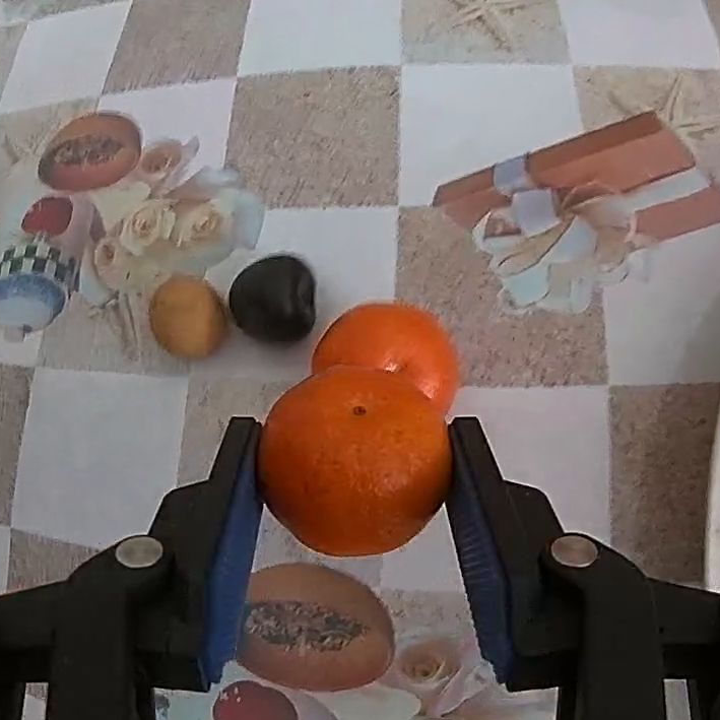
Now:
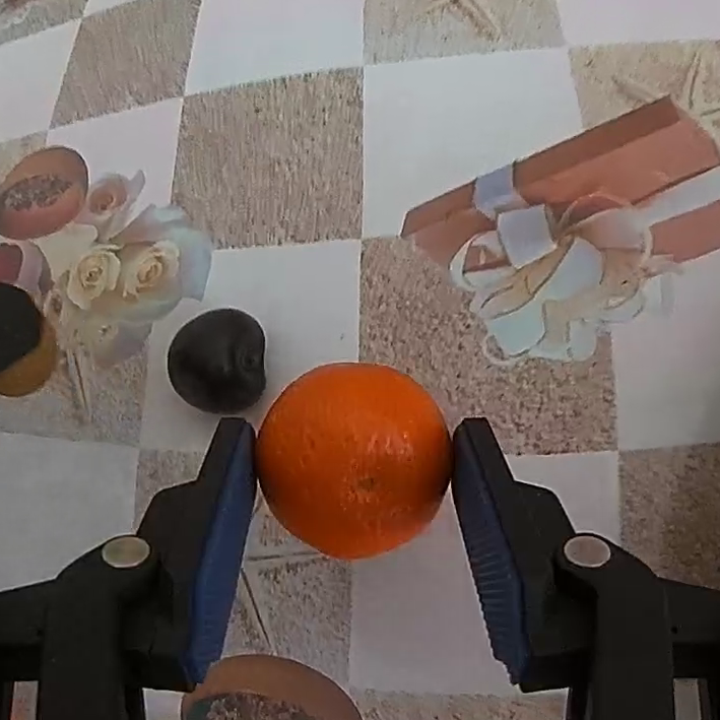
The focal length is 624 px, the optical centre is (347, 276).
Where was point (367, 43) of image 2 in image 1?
[404, 46]
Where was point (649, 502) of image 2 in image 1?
[633, 429]
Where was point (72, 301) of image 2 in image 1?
[126, 248]
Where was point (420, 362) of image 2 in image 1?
[447, 308]
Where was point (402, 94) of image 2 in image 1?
[434, 92]
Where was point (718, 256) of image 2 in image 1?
[689, 238]
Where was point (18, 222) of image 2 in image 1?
[68, 177]
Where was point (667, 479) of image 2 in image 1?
[648, 411]
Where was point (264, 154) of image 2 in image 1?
[312, 132]
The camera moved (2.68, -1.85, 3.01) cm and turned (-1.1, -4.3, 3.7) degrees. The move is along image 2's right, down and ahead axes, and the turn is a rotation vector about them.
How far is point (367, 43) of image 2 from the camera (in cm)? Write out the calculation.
In image 1: (404, 46)
Lens distortion: too large to triangulate
Depth ≈ 19.9 cm
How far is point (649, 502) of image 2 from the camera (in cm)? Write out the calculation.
In image 1: (633, 429)
Lens distortion: too large to triangulate
Depth ≈ 13.1 cm
